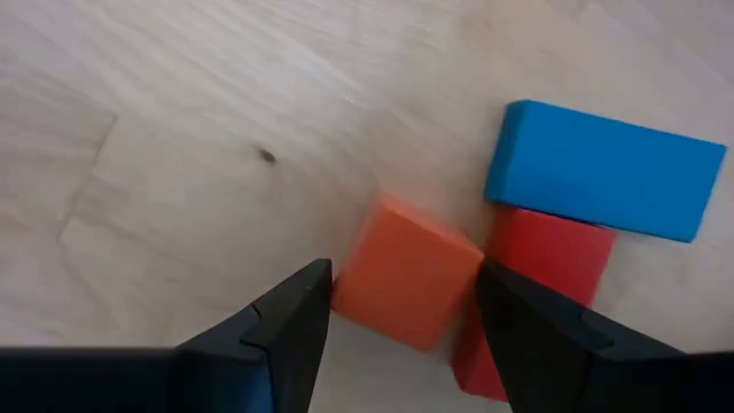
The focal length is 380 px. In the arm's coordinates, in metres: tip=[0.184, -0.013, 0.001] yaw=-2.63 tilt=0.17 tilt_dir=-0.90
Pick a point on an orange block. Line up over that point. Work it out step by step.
Orange block: at (404, 285)
Going straight down, the gripper lands at: (404, 271)
Gap right in the image ≈ -0.001 m
Gap up in the image ≈ 0.003 m
Image right, in the arm's axes = (cos(yaw), sin(yaw)) = (cos(-2.63), sin(-2.63)) = (-0.872, -0.490)
Image up, in the arm's axes = (-sin(yaw), cos(yaw)) = (0.490, -0.872)
Move = gap right * image right + gap up * image up = -0.001 * (-0.872, -0.490) + 0.003 * (0.490, -0.872) = (0.002, -0.002) m
Goal = tip + move = (0.184, -0.013) + (0.002, -0.002) = (0.186, -0.015) m
Length of the move = sqrt(0.002^2 + (-0.002)^2) = 0.003 m
Lined up already (within 0.02 m)? 0.003 < 0.02, so yes
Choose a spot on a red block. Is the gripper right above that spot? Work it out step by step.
Red block: at (554, 248)
Going straight down, the gripper lands at: (404, 271)
Gap right in the image ≈ 0.043 m
Gap up in the image ≈ 0.007 m
Image right, in the arm's axes = (cos(yaw), sin(yaw)) = (cos(-2.63), sin(-2.63)) = (-0.872, -0.490)
Image up, in the arm's axes = (-sin(yaw), cos(yaw)) = (0.490, -0.872)
Move = gap right * image right + gap up * image up = 0.043 * (-0.872, -0.490) + 0.007 * (0.490, -0.872) = (-0.034, -0.027) m
Goal = tip + move = (0.184, -0.013) + (-0.034, -0.027) = (0.150, -0.040) m
Length of the move = sqrt((-0.034)^2 + (-0.027)^2) = 0.043 m
Lined up (within 0.02 m)? 0.043 >= 0.02, so no
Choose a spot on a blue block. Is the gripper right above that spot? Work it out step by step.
Blue block: at (590, 168)
Going straight down, the gripper lands at: (404, 271)
Gap right in the image ≈ 0.050 m
Gap up in the image ≈ 0.030 m
Image right, in the arm's axes = (cos(yaw), sin(yaw)) = (cos(-2.63), sin(-2.63)) = (-0.872, -0.490)
Image up, in the arm's axes = (-sin(yaw), cos(yaw)) = (0.490, -0.872)
Move = gap right * image right + gap up * image up = 0.050 * (-0.872, -0.490) + 0.030 * (0.490, -0.872) = (-0.029, -0.051) m
Goal = tip + move = (0.184, -0.013) + (-0.029, -0.051) = (0.155, -0.064) m
Length of the move = sqrt((-0.029)^2 + (-0.051)^2) = 0.059 m
Lined up (within 0.02 m)? 0.059 >= 0.02, so no
